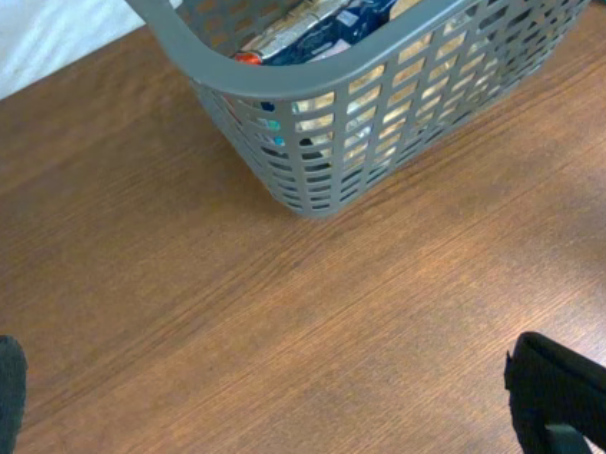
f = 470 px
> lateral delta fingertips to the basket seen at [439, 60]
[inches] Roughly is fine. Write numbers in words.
four inches right
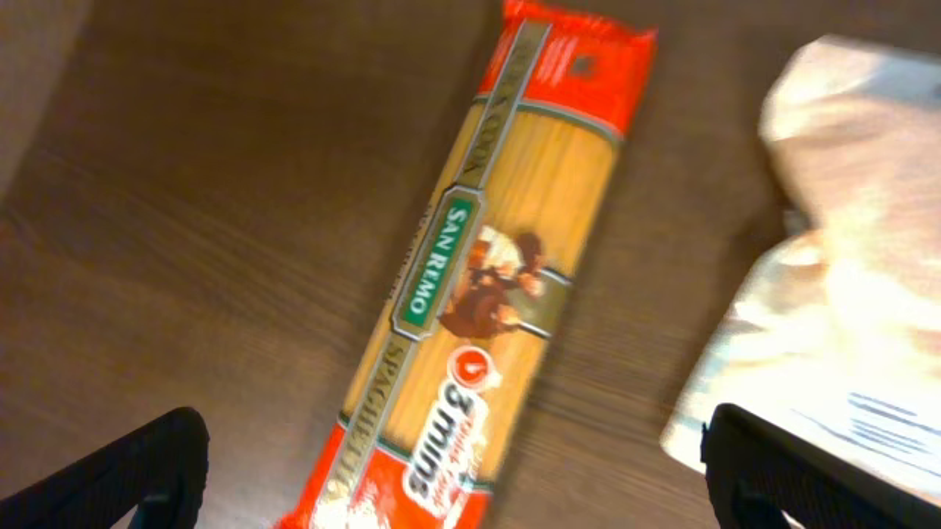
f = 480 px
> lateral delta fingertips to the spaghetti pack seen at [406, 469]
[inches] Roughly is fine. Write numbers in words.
one inch left
